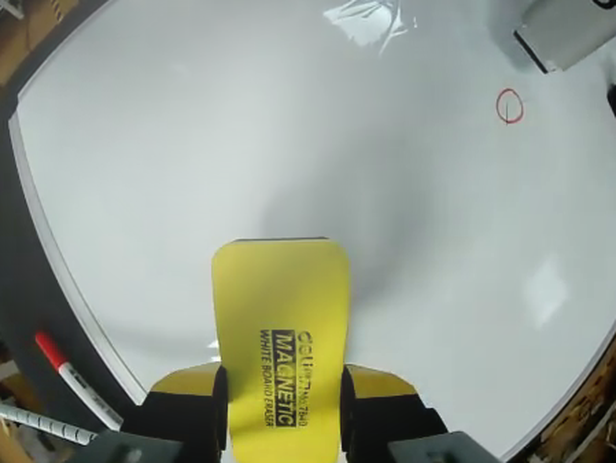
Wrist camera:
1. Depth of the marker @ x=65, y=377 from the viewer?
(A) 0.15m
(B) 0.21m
(A)
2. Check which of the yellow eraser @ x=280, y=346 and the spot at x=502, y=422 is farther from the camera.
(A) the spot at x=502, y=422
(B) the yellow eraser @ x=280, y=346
(A)
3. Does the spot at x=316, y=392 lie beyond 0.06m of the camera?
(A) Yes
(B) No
(A)
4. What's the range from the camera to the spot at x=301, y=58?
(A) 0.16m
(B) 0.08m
(A)
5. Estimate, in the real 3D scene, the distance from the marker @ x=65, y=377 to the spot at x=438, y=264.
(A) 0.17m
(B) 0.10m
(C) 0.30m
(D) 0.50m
(C)
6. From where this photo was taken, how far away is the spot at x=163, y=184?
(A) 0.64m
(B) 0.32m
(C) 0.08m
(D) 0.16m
(D)
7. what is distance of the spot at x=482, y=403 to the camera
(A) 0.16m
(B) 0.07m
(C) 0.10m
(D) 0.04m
(A)
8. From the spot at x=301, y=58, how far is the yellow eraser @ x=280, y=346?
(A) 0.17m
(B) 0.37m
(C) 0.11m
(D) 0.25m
(A)
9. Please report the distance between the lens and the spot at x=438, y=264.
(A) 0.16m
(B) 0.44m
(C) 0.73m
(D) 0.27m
(A)
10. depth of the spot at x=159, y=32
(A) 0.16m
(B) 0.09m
(A)
